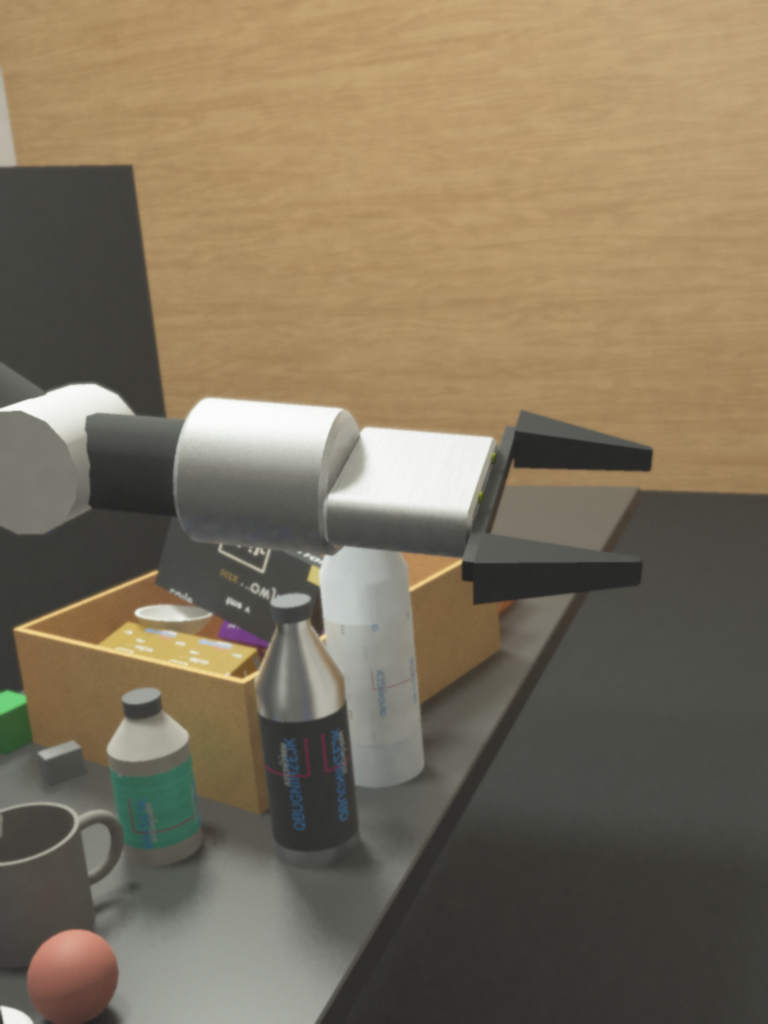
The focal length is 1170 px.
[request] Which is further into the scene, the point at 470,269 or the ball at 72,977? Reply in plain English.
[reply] Of the point at 470,269 and the ball at 72,977, the one sitting further away is the point at 470,269.
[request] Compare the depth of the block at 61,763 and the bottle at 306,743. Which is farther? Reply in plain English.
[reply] Between the block at 61,763 and the bottle at 306,743, the one lying at greater depth is the block.
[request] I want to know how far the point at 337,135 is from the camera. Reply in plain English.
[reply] The camera's distance to the point at 337,135 comes out to 463.9 cm.
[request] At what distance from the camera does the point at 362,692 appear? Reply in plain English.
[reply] The distance between the lens and the point at 362,692 is 99.4 cm.
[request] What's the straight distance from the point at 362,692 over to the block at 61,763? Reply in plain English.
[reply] The real-world distance between the point at 362,692 and the block at 61,763 is approximately 29.7 cm.
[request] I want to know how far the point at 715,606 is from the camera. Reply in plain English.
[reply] Seen from the camera, the point at 715,606 lies at a depth of 324.0 cm.
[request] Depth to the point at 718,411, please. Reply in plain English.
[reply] From the lens, the point at 718,411 is about 428.5 cm away.
